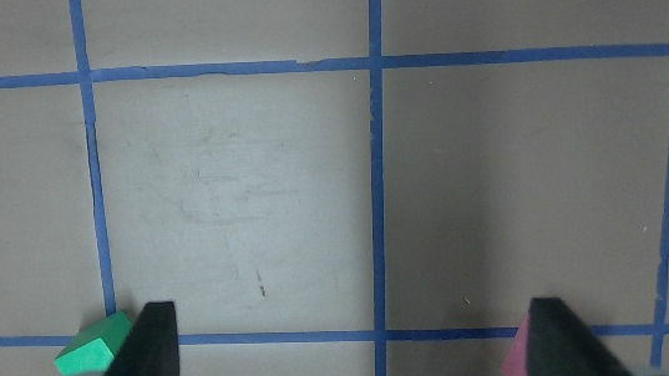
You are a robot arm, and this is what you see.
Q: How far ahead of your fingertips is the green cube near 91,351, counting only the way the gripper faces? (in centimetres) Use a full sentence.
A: Ignoring sideways offset, the green cube near 91,351 is ahead of the fingertips along the gripper's axis by 29.5 cm.
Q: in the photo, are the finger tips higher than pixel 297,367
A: Yes.
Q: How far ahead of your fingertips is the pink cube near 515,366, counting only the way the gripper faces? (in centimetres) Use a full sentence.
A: Ignoring sideways offset, the pink cube near 515,366 is ahead of the fingertips along the gripper's axis by 30.7 cm.
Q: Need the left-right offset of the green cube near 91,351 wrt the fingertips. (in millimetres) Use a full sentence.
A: The left/right displacement of the green cube near 91,351 relative to the tool tip is 202 mm left.
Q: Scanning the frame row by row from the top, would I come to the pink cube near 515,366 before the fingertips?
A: No.
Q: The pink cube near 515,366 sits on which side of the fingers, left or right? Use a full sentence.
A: In the photo, the pink cube near 515,366 is found to the right of the gripper.
